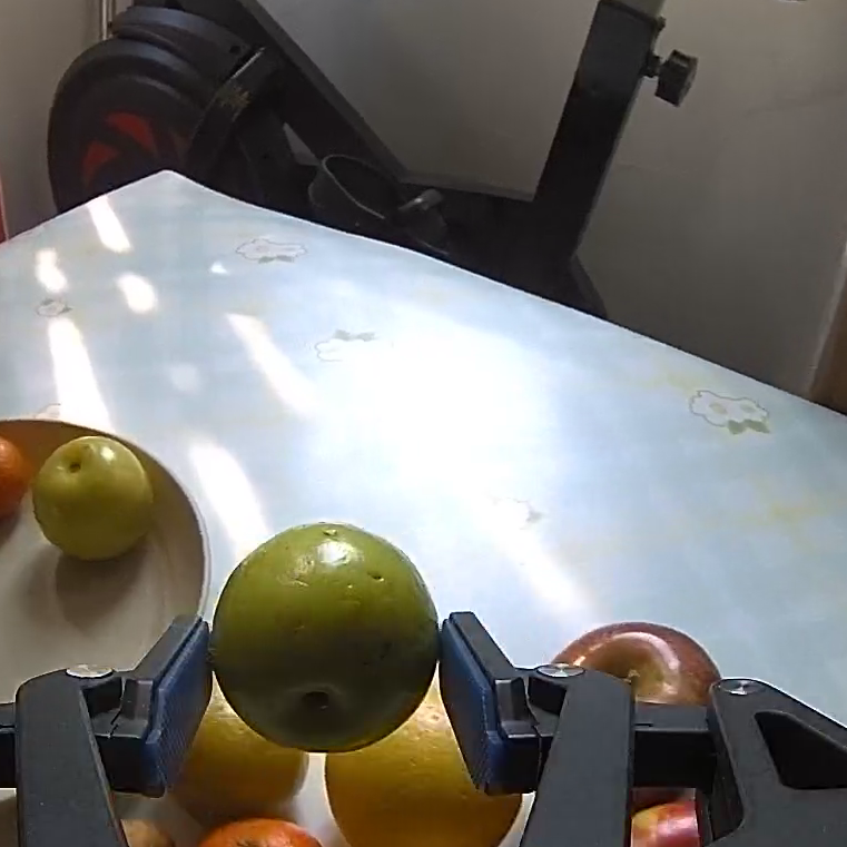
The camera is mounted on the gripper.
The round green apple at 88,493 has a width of 4.7 cm.
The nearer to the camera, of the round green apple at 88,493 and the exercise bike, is the round green apple.
